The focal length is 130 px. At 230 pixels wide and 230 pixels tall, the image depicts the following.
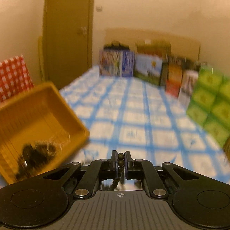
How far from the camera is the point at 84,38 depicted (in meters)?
1.723

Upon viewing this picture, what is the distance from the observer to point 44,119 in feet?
1.254

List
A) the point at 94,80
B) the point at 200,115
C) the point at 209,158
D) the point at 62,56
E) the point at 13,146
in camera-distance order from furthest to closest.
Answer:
the point at 62,56 > the point at 94,80 > the point at 200,115 > the point at 209,158 > the point at 13,146

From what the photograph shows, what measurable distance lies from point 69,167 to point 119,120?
42.6cm

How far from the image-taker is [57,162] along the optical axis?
0.285 metres

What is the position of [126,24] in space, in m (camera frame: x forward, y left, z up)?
(1.522, -0.149, 1.273)

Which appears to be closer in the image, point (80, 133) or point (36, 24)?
point (80, 133)

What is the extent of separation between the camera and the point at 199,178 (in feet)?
0.189

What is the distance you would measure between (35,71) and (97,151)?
221.9 cm

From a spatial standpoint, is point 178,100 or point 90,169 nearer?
point 90,169

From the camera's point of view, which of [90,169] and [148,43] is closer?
[90,169]

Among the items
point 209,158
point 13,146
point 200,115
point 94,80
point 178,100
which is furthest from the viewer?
point 94,80

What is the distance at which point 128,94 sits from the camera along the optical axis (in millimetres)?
734

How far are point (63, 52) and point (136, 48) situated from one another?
1.164 meters

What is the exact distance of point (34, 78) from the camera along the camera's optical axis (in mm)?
1912

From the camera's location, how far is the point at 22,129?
320 millimetres

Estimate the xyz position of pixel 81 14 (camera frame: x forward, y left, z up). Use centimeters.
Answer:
(153.8, 51.9, 152.5)

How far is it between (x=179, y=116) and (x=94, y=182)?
57.4 centimetres

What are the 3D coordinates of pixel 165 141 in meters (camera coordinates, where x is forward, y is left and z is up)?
(0.407, -0.165, -0.085)

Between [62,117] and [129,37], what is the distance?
1623 millimetres

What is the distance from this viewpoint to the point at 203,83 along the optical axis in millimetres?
465

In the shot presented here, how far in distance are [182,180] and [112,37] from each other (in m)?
1.920

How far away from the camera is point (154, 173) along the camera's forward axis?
0.072 meters
